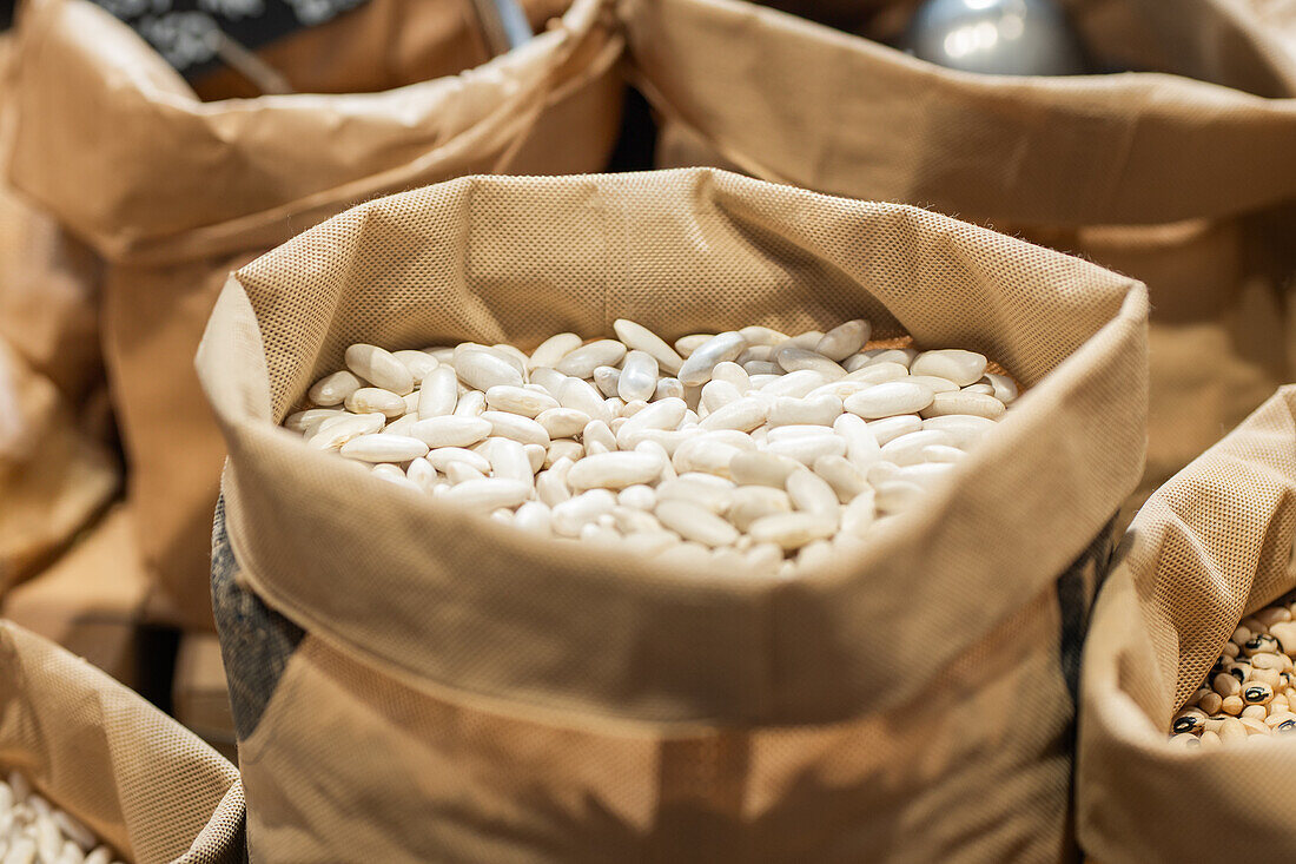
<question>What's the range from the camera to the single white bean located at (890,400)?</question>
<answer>31.4 cm, roughly.</answer>
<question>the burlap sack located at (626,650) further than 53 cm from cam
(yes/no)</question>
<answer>no</answer>
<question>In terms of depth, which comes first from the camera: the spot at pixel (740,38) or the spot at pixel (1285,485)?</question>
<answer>The spot at pixel (1285,485) is in front.</answer>
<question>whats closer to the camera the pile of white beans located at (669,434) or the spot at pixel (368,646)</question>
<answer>Going with the spot at pixel (368,646).</answer>
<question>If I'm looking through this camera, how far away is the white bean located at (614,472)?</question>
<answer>Maybe 29.7 cm.</answer>
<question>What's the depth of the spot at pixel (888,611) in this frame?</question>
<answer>I'd estimate 25.1 cm.</answer>
